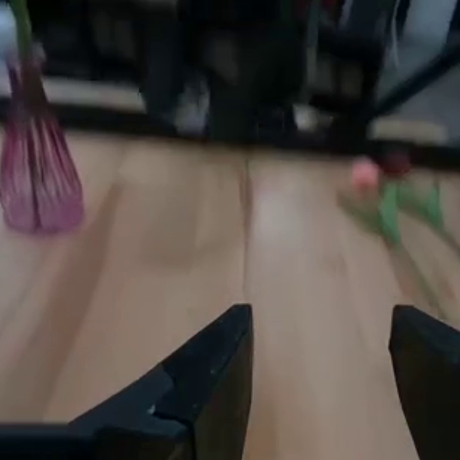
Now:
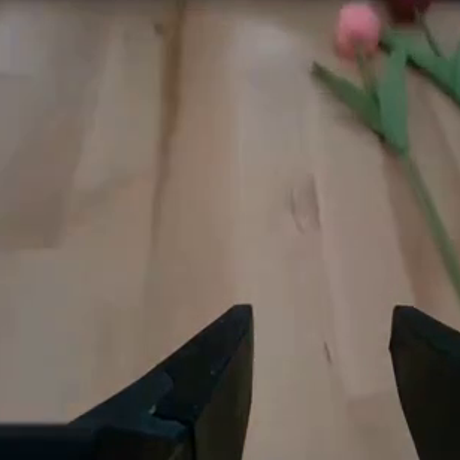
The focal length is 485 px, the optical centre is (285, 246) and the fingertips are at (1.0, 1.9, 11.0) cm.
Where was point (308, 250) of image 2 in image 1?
[340, 291]
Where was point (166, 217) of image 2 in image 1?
[252, 265]
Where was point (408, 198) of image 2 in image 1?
[402, 267]
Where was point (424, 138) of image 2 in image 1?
[410, 237]
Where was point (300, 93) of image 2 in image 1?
[330, 210]
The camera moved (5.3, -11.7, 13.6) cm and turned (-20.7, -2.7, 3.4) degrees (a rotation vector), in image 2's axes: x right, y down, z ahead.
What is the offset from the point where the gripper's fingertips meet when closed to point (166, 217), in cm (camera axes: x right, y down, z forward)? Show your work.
In image 1: (252, 265)
Lens distortion: small
Without the rotation = (252, 265) rotated by (20.7, 2.7, -3.4) degrees = (270, 86)
Disparity in y = 86 - 217 = -131 px
Pixels from centre = 86 - 246 = -160 px
Depth = (focal length * move down - pixels from centre * move ahead) / disparity = (485 * (-11.7) - (-160) * 13.6) / (-131) = (-5674.5 - (-2176)) / (-131) = -3498.5 / (-131) = 26.7 cm
Right of the camera = (x - centre x) * depth / focal length = (166 - 285) * 26.7 / 485 = -6.6 cm
Down from the camera = (y - centre y) * depth / focal length = (217 - 246) * 26.7 / 485 = -1.6 cm
Offset = (right, down, depth) - fingertips = (-6.6, -1.6, 26.7) - (1.0, 1.9, 11.0) = (-7.6, -3.5, 15.7) cm
Between the fingers? no
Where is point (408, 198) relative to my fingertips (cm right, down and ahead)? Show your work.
In image 1: (402, 267)
Lens distortion: small
Without the rotation = (402, 267) rotated by (20.7, 2.7, -3.4) degrees = (430, 77)
Disparity in y = 77 - 198 = -121 px
Pixels from centre = 77 - 246 = -169 px
Depth = (focal length * move down - pixels from centre * move ahead) / disparity = (485 * (-11.7) - (-169) * 13.6) / (-121) = (-5674.5 - (-2298.4)) / (-121) = -3376.1 / (-121) = 27.9 cm
Right of the camera = (x - centre x) * depth / focal length = (408 - 285) * 27.9 / 485 = 7.1 cm
Down from the camera = (y - centre y) * depth / focal length = (198 - 246) * 27.9 / 485 = -2.8 cm
Offset = (right, down, depth) - fingertips = (7.1, -2.8, 27.9) - (1.0, 1.9, 11.0) = (6.1, -4.7, 16.9) cm
Between the fingers? no
